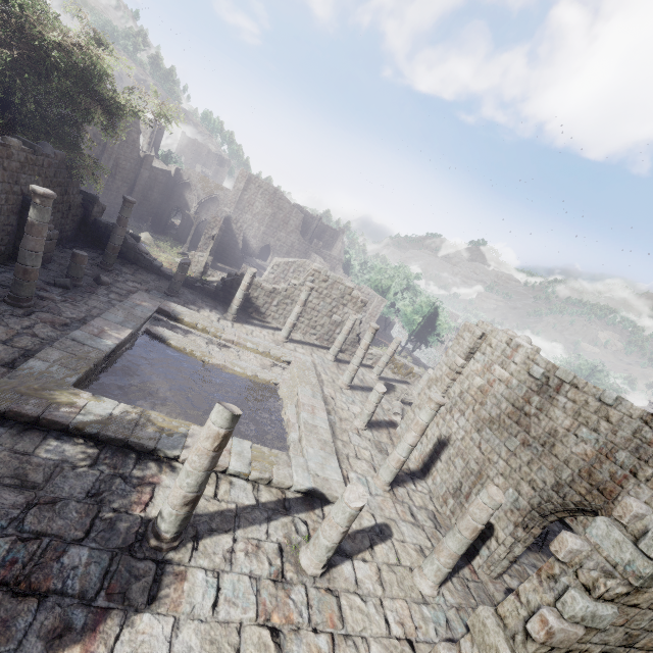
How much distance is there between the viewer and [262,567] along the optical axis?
7117 millimetres

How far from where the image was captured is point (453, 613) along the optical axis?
847 cm

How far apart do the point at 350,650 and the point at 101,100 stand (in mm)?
20299

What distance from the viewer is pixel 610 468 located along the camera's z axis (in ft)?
28.1

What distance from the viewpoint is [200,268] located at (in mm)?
30047

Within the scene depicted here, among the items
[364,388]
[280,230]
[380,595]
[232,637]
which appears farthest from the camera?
[280,230]

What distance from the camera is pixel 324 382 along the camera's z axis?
58.3ft

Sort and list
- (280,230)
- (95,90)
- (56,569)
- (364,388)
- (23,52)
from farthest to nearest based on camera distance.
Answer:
(280,230) → (364,388) → (95,90) → (23,52) → (56,569)

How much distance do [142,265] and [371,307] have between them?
23350 millimetres

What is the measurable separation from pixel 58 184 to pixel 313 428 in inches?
618

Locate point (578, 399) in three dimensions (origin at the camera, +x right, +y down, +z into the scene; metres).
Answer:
(7.69, 2.23, 9.98)

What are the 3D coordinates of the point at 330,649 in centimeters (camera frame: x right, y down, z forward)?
(7, 629, 636)

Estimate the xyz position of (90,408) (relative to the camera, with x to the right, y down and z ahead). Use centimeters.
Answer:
(-601, 209, 831)

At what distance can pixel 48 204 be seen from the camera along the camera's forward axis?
33.5 feet

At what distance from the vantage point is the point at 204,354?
587 inches

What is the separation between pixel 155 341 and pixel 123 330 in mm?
1774

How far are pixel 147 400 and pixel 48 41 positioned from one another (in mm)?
13208

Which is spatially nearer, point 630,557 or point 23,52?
point 630,557

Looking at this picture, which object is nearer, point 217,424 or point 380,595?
point 217,424

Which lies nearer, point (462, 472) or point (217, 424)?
point (217, 424)

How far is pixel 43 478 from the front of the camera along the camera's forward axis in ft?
21.6

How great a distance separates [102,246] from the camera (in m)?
19.3

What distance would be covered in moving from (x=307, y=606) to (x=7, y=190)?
16.6 meters
